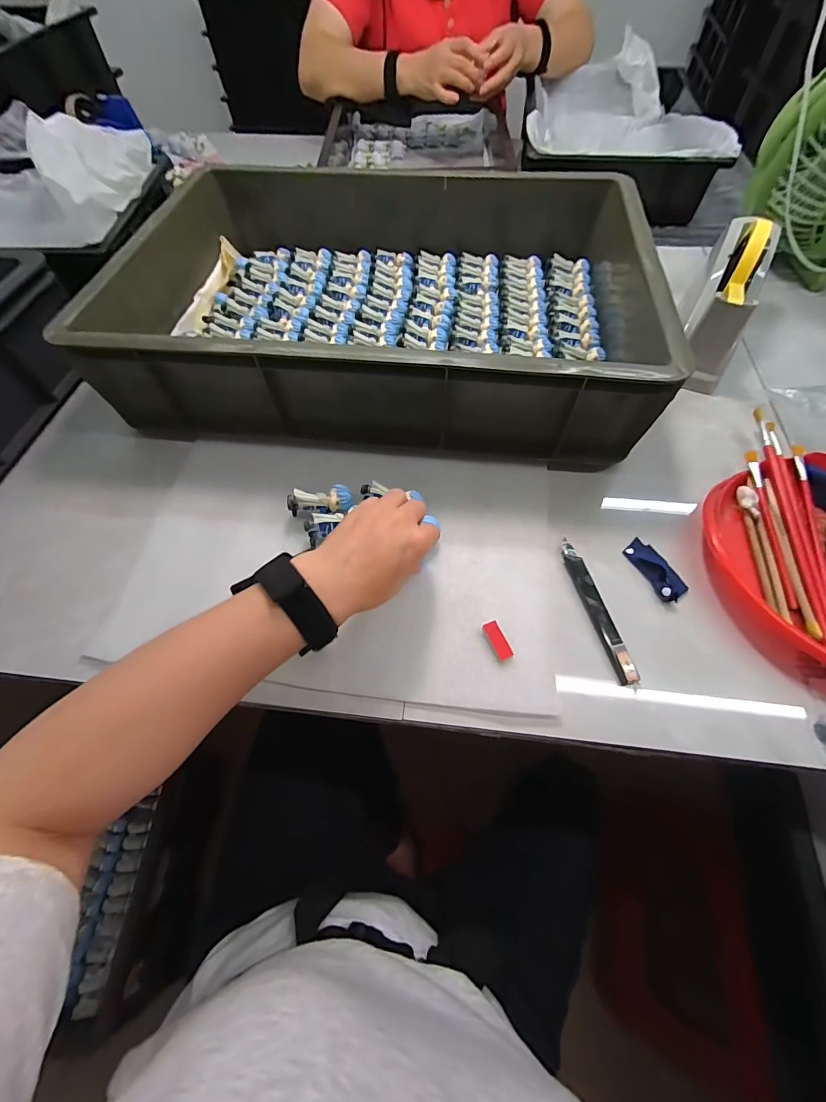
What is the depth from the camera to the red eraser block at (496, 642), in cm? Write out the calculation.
Opposite edges: (487, 622), (508, 661)
Physical span across the view ≈ 3.8 cm
Span in the image = √((508 − 487)² + (661 − 622)²) = 44 px
Focal length ≈ 410 px
Distance = focal length × physical span ÷ span in the image = 410 × 3.8 ÷ 44 = 35.4 cm
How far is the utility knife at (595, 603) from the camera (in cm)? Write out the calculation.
Opposite edges: (563, 539), (632, 686)
Physical span across the view ≈ 14.7 cm
Span in the image = √((632 − 563)² + (686 − 539)²) = 162 px
Distance = focal length × physical span ÷ span in the image = 410 × 14.7 ÷ 162 = 37.2 cm
